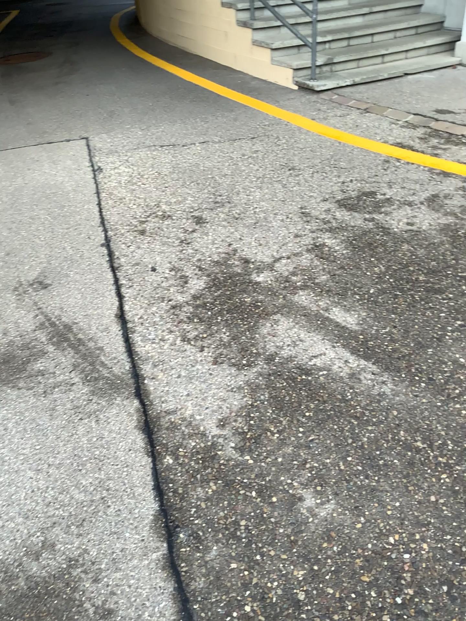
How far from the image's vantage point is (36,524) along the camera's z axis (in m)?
1.54

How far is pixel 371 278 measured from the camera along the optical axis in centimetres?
241

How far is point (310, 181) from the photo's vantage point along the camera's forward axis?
130 inches

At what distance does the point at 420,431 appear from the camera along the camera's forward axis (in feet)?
5.56

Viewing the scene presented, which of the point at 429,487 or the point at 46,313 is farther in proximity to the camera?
the point at 46,313

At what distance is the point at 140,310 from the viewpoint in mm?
2318

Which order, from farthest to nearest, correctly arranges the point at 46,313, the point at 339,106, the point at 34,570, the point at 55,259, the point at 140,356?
the point at 339,106 > the point at 55,259 > the point at 46,313 > the point at 140,356 > the point at 34,570

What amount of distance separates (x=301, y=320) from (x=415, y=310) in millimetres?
488

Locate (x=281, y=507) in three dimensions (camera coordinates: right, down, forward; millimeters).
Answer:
(147, 603, 1525)

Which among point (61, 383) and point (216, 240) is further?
point (216, 240)

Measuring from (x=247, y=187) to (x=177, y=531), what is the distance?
90.2 inches

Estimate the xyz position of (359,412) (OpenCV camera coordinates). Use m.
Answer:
(0.44, 0.38, 1.79)

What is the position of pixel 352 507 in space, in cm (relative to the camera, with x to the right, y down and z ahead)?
(35, 60, 151)

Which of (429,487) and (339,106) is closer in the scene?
(429,487)

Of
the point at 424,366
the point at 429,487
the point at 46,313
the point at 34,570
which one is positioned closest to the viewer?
the point at 34,570

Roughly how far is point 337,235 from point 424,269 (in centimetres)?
51

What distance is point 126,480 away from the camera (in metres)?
1.63

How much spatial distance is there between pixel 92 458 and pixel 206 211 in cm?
174

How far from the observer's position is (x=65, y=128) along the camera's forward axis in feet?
14.3

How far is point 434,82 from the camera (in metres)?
4.86

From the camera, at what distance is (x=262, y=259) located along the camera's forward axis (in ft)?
8.52

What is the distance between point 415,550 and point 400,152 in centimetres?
287

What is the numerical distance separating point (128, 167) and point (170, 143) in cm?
50
